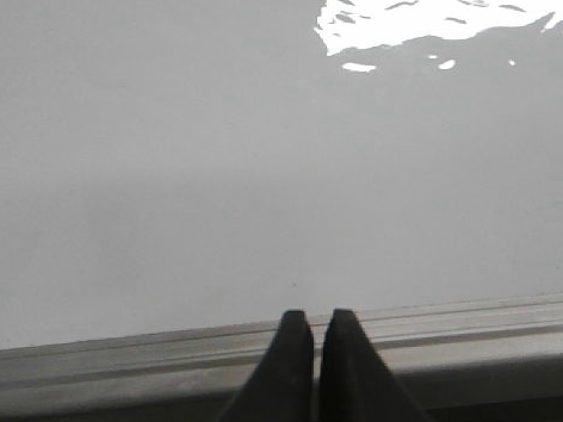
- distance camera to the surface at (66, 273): 19.1 centimetres
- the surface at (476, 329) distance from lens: 16.7 centimetres
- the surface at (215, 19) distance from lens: 20.4 centimetres
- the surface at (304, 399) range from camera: 8.4 centimetres
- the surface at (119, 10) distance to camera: 20.7 centimetres
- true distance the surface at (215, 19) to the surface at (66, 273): 9.7 centimetres
